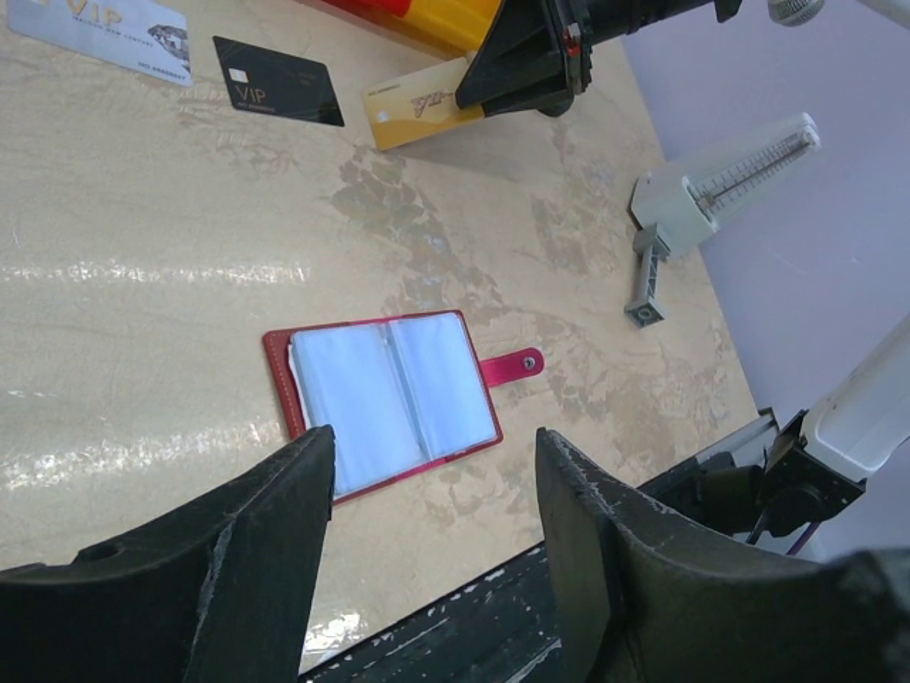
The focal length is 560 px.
Is the gold-tan card at (413, 107) on the gripper's right or left side?
A) right B) left
B) left
Is the black card at (266, 81) on the gripper's right or left side?
A) left B) right
A) left
Is the silvery-grey VIP credit card at (134, 34) on the gripper's right or left side?
A) left B) right
A) left
How far does the camera sit from the black card at (266, 81)?
A) 4 inches B) 14 inches C) 8 inches
B) 14 inches
